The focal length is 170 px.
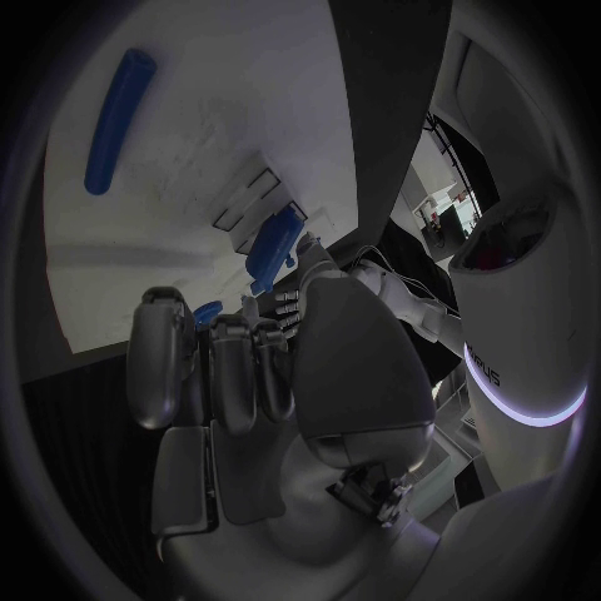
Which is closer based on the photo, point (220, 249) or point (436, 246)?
point (220, 249)

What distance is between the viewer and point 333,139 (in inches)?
4.25

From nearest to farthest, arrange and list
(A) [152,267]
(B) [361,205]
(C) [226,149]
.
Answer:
(C) [226,149] → (A) [152,267] → (B) [361,205]

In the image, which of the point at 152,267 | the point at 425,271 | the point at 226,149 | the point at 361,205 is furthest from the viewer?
the point at 425,271

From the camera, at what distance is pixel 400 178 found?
8.56 inches

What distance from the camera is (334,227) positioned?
0.878 ft

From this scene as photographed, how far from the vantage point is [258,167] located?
93mm

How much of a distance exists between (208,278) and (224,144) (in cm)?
15.3

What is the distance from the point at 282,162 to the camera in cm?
10.8

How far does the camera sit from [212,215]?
0.110 m

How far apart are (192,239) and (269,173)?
8.3 cm

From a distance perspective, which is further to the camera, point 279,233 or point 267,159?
point 279,233

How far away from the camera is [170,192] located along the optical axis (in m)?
0.079

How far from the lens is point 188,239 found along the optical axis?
0.405ft

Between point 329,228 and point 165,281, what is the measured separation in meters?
0.231

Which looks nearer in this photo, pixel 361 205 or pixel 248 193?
pixel 248 193

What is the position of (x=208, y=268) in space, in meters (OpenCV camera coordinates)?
(-0.093, -0.027, 0.162)

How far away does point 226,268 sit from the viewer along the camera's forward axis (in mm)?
206

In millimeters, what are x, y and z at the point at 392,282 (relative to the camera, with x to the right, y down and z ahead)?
(300, -45, 474)

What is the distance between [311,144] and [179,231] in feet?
0.375

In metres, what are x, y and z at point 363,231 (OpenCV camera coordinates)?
(0.164, -0.136, 0.379)

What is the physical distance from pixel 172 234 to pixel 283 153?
9.8 cm

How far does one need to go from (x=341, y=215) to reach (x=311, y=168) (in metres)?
0.127
